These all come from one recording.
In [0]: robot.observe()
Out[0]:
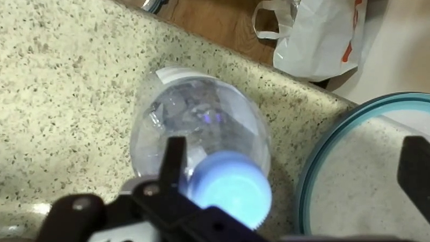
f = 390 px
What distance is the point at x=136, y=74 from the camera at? 379 mm
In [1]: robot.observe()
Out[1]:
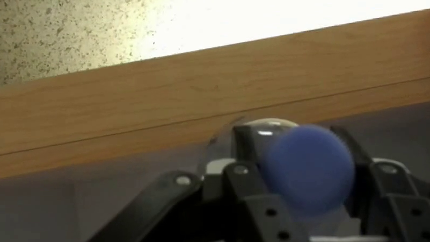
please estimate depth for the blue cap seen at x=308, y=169 135 mm
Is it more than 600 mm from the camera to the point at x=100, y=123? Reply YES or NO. NO
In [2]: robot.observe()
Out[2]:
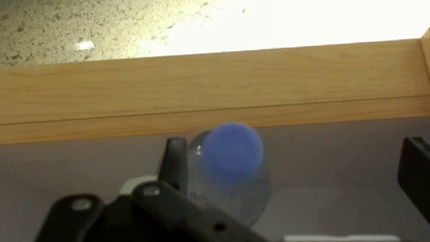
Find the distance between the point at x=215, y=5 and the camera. 666 mm
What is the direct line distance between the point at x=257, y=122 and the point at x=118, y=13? 454 mm
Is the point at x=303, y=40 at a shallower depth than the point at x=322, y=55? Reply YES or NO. NO
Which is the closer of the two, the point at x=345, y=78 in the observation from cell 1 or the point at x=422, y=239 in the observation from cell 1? the point at x=422, y=239 in the observation from cell 1
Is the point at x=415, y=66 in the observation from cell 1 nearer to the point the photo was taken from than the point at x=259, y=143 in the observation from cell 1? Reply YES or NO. NO
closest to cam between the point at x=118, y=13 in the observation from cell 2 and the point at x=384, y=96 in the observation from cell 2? the point at x=384, y=96 in the observation from cell 2
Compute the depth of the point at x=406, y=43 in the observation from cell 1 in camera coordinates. 278 mm
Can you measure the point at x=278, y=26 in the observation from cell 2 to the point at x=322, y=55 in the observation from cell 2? 355 mm
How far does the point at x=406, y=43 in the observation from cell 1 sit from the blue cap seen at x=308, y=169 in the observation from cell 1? 191 mm
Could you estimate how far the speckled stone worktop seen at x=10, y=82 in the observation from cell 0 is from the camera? 360 mm
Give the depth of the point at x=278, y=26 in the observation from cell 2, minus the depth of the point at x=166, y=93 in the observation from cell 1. 371 mm
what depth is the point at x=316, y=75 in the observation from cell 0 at 1019 mm
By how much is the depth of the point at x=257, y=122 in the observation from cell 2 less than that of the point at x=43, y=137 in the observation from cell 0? 74 mm
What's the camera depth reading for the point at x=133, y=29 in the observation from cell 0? 372 mm
